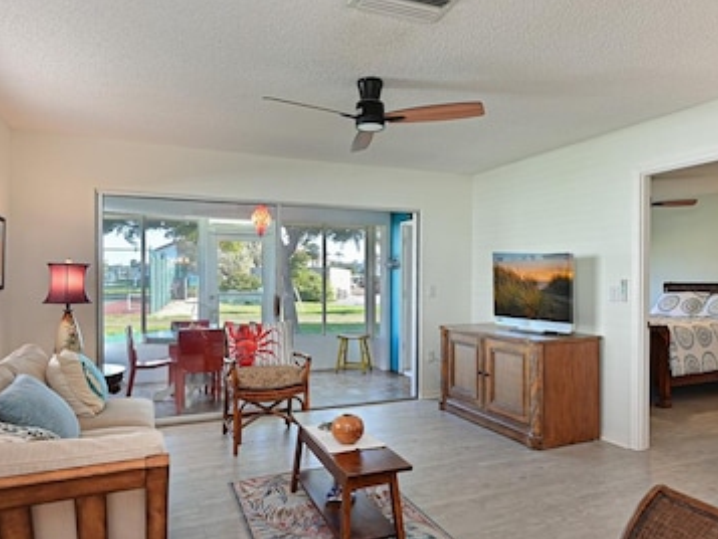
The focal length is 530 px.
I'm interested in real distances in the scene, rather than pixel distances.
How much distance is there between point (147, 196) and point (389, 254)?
3418mm

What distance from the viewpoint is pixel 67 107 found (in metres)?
3.84

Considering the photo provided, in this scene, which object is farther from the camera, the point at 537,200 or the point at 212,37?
the point at 537,200

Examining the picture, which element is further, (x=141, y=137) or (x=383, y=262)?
(x=383, y=262)

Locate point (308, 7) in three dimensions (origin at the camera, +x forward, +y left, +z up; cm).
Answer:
(236, 21, 115)

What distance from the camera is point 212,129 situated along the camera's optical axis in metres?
4.37

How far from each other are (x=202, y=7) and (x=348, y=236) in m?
4.84

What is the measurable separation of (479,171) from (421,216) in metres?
0.83

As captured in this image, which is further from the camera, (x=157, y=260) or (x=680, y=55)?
(x=157, y=260)

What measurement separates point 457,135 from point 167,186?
2.64 meters

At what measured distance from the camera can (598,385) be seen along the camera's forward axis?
4.38 m

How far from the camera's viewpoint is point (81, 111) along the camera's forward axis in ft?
12.9

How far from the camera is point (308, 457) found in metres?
3.92

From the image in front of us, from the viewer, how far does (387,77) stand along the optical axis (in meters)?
3.15

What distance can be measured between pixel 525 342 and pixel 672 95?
6.82 ft

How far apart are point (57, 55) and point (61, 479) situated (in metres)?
2.43

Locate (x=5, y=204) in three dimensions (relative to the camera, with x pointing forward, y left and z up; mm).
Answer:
(4318, 2780, 510)

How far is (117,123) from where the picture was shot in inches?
168

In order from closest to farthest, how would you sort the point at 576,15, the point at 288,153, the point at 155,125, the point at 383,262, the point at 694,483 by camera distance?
the point at 576,15
the point at 694,483
the point at 155,125
the point at 288,153
the point at 383,262

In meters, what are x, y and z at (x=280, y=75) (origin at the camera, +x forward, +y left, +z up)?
(3.15, 0.45, 1.13)

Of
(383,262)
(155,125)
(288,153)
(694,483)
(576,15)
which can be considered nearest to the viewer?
(576,15)

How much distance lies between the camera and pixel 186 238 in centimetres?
570

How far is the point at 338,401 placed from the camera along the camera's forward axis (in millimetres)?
5677
